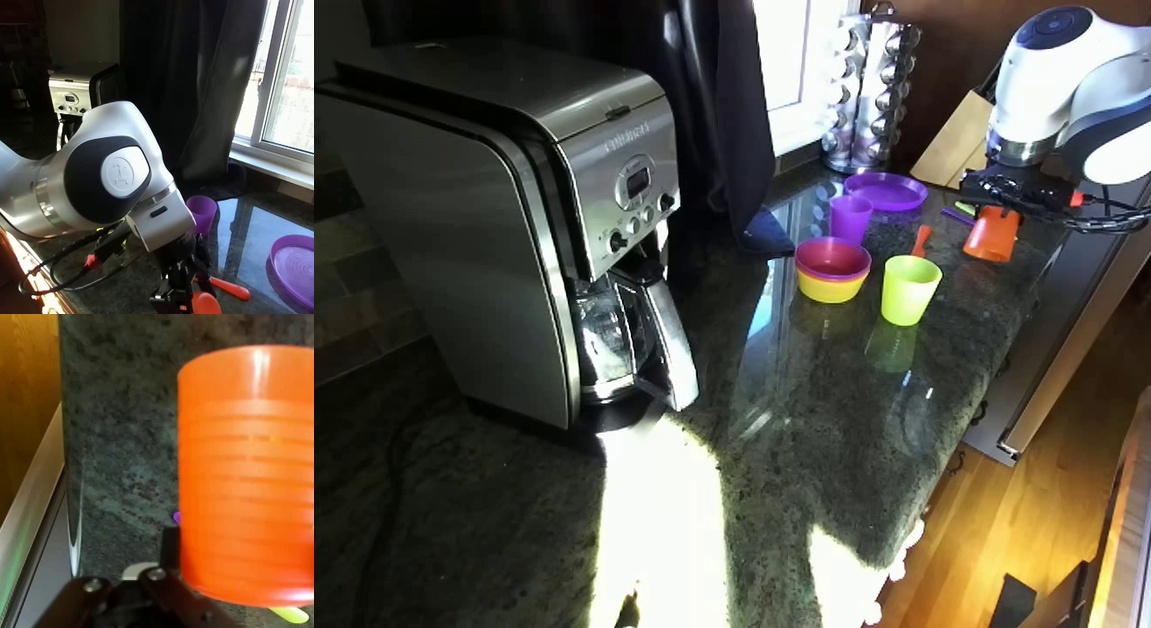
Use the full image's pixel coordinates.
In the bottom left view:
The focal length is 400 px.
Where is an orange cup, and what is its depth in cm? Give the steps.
Pixel: (267, 474)
Opposite edges: (249, 605), (279, 345)
Size in the image = sqrt((279 - 249)^2 + (605 - 345)^2) = 262 px
Real size ≈ 8.4 cm
Distance = focal length * real size / size in the image = 400 * 8.4 / 262 = 12.8 cm
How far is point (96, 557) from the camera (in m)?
0.336
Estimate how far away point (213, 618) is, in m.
0.094
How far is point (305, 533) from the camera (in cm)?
13.4
